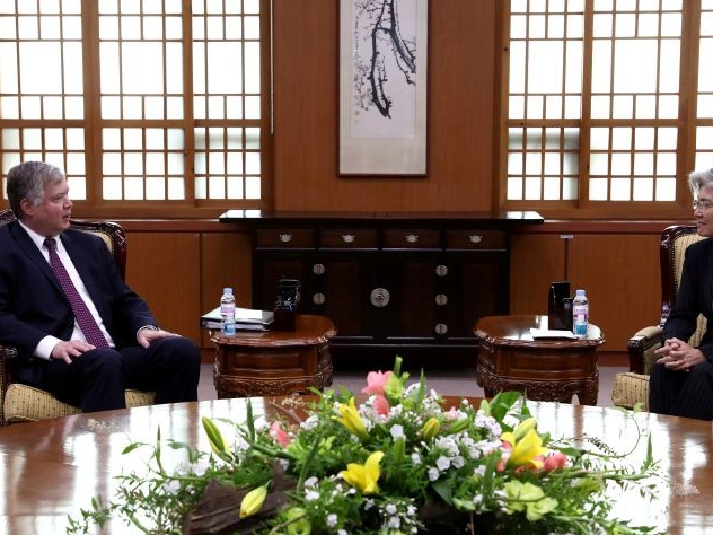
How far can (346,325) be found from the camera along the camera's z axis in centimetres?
636

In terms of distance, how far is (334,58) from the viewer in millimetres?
6614

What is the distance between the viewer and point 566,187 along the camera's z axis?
697cm

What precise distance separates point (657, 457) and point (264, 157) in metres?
4.86

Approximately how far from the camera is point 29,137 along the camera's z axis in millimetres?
7089

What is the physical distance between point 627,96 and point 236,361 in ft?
12.4

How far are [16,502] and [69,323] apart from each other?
1.91 m

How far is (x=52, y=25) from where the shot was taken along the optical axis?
6959mm

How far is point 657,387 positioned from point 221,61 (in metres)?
4.10

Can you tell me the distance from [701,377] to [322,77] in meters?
3.61

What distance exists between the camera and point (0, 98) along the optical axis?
7.04 meters

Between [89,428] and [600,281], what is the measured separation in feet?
14.8

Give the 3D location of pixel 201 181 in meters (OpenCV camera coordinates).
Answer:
(-1.06, -0.59, 7.08)

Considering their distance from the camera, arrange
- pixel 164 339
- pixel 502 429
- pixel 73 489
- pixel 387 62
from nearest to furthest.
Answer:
pixel 502 429 < pixel 73 489 < pixel 164 339 < pixel 387 62

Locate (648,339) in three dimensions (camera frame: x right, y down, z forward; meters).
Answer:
(1.19, 0.29, 4.14)

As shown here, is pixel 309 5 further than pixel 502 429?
Yes

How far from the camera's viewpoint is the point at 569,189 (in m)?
6.98

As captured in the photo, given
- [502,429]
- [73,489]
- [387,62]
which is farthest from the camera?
[387,62]

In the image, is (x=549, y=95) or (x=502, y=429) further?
(x=549, y=95)

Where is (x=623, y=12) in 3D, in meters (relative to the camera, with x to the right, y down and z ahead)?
(1.78, -1.69, 6.79)

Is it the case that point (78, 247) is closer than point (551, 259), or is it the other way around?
point (78, 247)

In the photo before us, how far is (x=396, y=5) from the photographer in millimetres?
6513

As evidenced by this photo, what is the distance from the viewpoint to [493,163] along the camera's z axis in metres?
6.78
